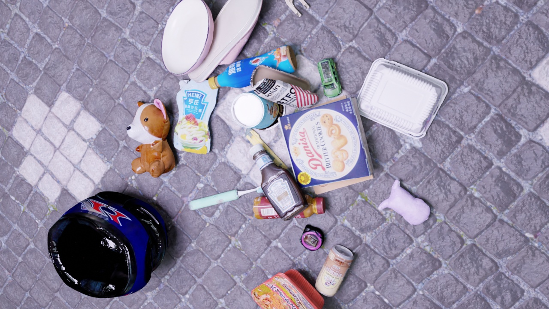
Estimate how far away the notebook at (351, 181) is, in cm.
94.6
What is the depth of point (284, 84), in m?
0.852
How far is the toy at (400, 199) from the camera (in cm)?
90.3
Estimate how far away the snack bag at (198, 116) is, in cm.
101.9
